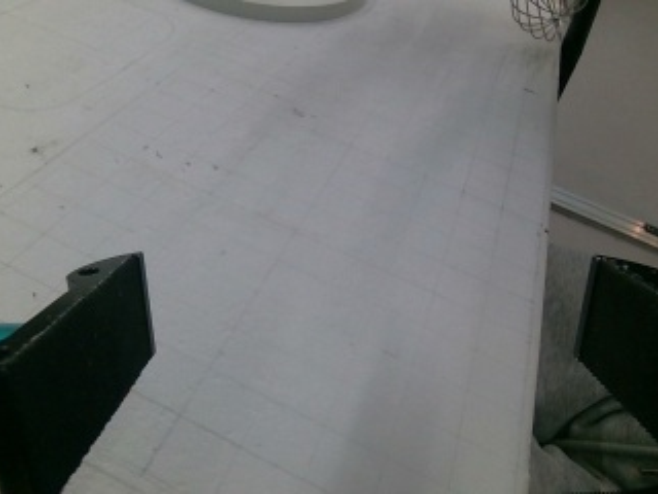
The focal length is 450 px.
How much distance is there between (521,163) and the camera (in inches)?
11.61

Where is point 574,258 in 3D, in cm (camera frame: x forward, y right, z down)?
(39.2, 21.4, 1.0)

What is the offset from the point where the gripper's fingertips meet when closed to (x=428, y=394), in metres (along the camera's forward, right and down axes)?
(0.064, 0.033, 0.051)

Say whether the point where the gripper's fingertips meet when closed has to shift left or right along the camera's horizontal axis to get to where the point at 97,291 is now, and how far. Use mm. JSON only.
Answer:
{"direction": "left", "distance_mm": 46}

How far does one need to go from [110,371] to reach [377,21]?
399 millimetres

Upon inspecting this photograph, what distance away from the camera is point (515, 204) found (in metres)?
0.267

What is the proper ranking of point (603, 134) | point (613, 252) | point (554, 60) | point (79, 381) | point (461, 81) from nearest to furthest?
point (79, 381) < point (461, 81) < point (554, 60) < point (613, 252) < point (603, 134)

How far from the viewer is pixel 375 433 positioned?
16.4 cm

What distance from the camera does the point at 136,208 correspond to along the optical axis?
210mm

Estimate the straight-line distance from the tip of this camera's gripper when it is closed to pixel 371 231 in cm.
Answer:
11.8

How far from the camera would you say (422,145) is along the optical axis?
0.288 m

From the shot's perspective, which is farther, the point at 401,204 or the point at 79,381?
the point at 401,204

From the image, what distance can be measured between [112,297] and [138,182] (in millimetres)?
158

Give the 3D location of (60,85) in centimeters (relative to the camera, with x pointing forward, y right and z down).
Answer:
(25.8, -15.8, -9.5)

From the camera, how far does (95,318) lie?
7.3 centimetres

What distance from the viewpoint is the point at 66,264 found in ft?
0.600

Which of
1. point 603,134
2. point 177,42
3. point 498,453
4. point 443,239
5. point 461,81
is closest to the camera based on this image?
point 498,453

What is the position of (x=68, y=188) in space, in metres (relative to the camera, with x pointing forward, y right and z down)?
(0.209, -0.124, -0.028)

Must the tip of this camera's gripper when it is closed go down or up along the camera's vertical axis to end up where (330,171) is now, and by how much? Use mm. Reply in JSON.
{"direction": "up", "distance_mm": 50}

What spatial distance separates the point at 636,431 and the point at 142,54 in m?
0.405

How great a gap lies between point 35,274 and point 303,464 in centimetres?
13.0

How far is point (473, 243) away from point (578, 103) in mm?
1783

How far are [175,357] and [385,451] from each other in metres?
0.085

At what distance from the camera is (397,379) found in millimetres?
179

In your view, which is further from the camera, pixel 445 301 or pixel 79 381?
pixel 445 301

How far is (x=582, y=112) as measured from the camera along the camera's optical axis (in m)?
1.655

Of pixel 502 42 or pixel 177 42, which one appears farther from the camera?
pixel 502 42
